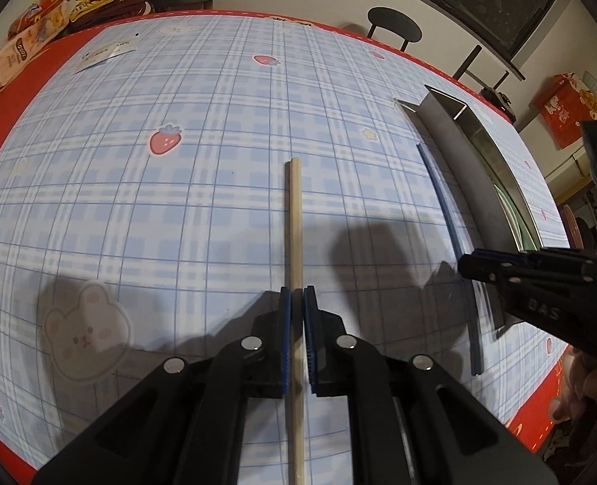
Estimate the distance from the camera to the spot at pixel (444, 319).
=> Looks like 152 mm.
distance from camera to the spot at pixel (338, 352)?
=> 76 mm or so.
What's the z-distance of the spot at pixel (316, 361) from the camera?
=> The depth is 75 mm.
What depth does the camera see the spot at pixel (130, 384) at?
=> I'd say 89 mm.
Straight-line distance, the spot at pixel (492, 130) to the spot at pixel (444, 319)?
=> ~462 mm
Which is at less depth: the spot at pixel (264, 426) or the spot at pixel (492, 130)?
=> The spot at pixel (264, 426), by the look of it.
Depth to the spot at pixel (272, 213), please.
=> That's 148 mm.
